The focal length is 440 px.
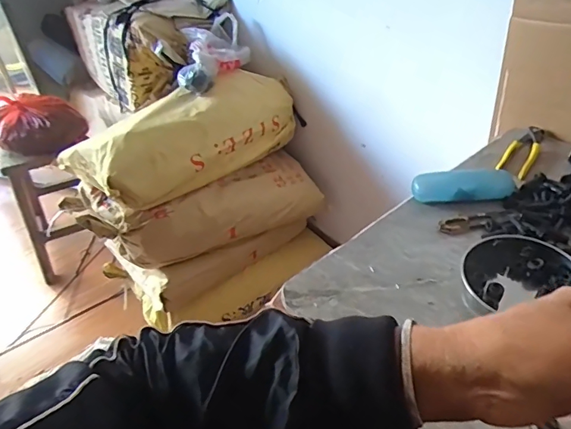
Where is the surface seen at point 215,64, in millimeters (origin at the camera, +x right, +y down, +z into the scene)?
(-214, -455, 1332)

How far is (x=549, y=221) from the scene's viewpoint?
2.048 ft

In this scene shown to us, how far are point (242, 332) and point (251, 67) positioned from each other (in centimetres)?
131.8

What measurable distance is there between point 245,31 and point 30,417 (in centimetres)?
139.5

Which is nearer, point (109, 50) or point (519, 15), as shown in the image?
point (519, 15)

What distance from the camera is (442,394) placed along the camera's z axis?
0.23m

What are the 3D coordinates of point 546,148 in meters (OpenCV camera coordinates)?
(0.482, -0.121, 0.811)

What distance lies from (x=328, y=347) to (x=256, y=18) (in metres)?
1.36

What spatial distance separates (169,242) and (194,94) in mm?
436

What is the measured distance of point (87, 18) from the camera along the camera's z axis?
1586 mm

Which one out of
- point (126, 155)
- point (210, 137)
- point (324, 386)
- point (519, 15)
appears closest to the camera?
point (324, 386)

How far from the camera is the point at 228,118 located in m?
1.20

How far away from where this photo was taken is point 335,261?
1.964 ft

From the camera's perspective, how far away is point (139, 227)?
1.16 meters

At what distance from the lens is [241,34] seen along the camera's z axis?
143.2cm

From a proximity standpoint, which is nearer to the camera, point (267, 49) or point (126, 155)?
point (126, 155)

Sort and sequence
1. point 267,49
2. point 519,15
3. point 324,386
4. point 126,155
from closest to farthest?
point 324,386
point 519,15
point 126,155
point 267,49

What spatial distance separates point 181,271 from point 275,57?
0.77 meters

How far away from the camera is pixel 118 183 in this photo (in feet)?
3.37

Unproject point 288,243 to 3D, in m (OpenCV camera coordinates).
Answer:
(0.010, 0.105, 1.563)

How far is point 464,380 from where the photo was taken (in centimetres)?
22.8

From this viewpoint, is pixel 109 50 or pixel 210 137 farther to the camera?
pixel 109 50

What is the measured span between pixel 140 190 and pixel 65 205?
45.6 centimetres
